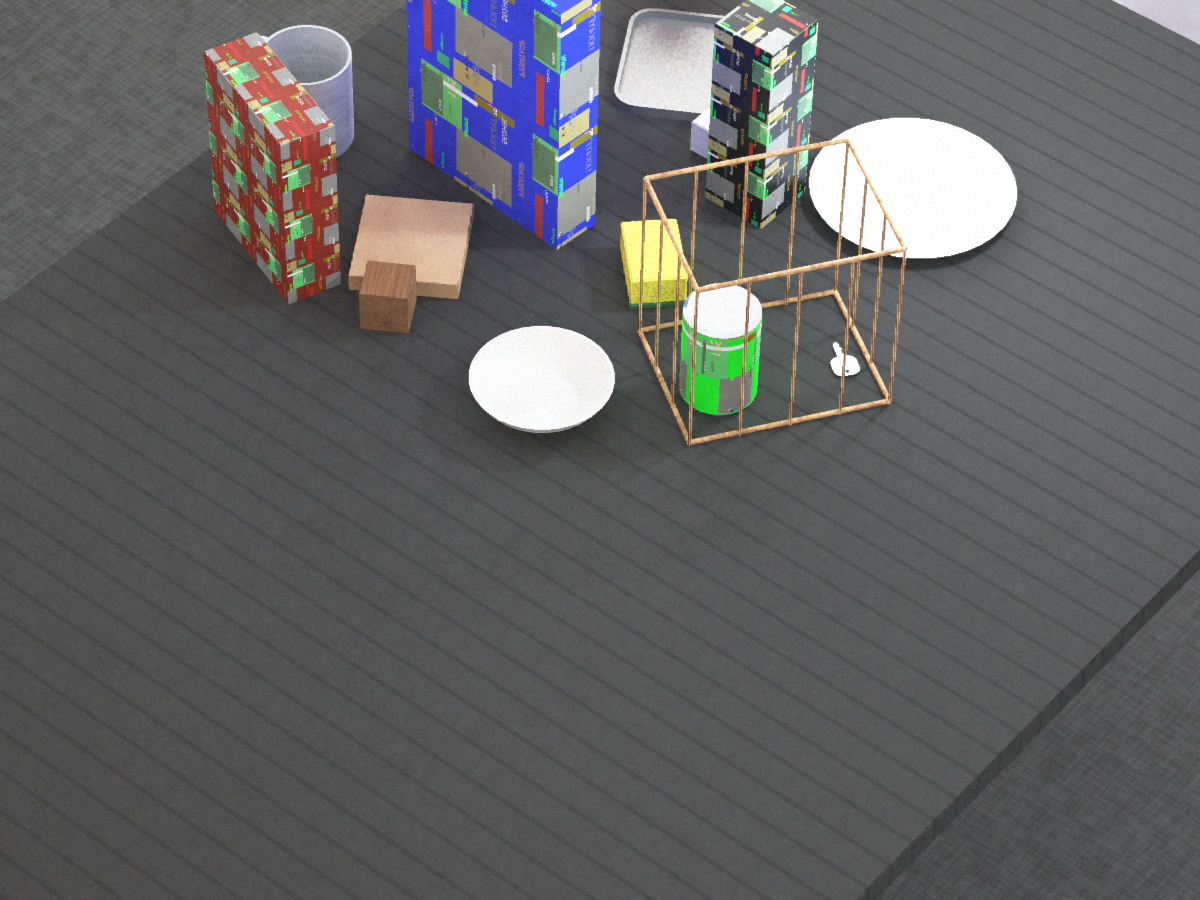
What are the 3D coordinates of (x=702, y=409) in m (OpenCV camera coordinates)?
(0.097, -0.038, 3.771)

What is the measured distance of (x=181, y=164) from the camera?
5.176 m

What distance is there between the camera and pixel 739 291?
373.6 cm

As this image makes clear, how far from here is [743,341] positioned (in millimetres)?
3708

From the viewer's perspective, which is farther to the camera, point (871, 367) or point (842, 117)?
point (842, 117)

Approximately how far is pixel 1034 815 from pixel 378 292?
1099 millimetres

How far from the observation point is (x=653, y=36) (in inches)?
163.54

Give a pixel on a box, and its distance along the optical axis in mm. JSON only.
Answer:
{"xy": [760, 106], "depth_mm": 3849}

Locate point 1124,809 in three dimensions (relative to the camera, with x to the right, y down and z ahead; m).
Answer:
(0.587, 0.402, 4.464)

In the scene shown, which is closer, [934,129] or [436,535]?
[436,535]

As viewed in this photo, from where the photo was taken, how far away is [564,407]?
12.384ft

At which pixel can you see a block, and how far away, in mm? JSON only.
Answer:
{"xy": [387, 296], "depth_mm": 3813}

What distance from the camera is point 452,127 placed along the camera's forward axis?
3950 millimetres

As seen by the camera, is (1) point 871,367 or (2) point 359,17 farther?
(2) point 359,17

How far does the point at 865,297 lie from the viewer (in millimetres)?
3893

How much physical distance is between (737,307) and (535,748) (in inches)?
19.41

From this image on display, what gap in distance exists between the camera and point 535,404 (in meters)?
3.777

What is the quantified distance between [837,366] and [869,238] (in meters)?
0.175

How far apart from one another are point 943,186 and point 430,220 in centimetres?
51.8
